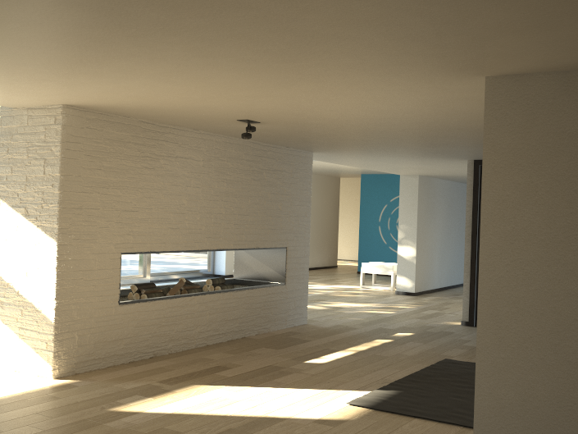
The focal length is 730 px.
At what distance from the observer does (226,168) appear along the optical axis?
22.4 feet

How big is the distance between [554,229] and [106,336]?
3.44 metres

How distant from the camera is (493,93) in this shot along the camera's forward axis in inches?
145

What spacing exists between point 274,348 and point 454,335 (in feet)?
7.39

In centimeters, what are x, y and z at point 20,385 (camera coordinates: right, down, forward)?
(-183, 115, 488)

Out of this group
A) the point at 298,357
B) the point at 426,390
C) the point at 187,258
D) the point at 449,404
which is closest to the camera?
the point at 449,404

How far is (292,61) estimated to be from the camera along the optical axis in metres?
3.46

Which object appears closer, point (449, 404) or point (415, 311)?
point (449, 404)

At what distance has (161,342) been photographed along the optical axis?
20.0 ft

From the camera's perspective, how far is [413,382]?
5.48m

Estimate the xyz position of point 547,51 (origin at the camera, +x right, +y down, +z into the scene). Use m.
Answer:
(1.09, -0.70, 3.14)

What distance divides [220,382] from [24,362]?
145 cm

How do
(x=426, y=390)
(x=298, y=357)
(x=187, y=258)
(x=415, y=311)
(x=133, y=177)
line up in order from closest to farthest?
(x=426, y=390), (x=133, y=177), (x=298, y=357), (x=415, y=311), (x=187, y=258)

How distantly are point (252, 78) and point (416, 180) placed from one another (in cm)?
826

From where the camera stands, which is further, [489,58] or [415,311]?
[415,311]

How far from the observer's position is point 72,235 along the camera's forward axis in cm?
520

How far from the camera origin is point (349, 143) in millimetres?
7169

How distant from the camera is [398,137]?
21.5ft

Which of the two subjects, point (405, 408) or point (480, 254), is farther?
point (405, 408)

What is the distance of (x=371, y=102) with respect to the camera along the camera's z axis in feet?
15.2

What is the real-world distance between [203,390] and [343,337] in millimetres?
2743

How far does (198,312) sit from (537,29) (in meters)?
4.42

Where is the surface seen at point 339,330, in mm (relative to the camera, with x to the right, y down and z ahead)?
(548, 1227, 7942)
